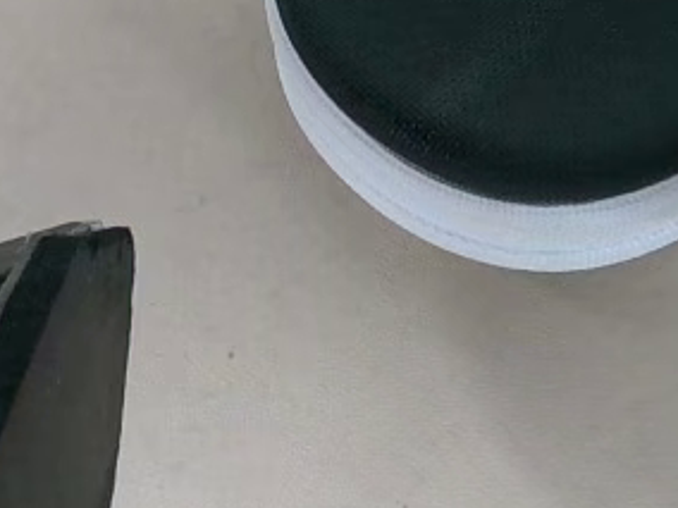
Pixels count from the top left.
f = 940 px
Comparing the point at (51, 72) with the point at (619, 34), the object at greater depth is the point at (51, 72).
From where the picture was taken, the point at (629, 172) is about 11 cm away.
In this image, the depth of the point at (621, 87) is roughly 11 cm.
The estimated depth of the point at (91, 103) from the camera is 15 cm.
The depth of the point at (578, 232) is 11 cm.
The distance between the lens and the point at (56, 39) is 16 cm.
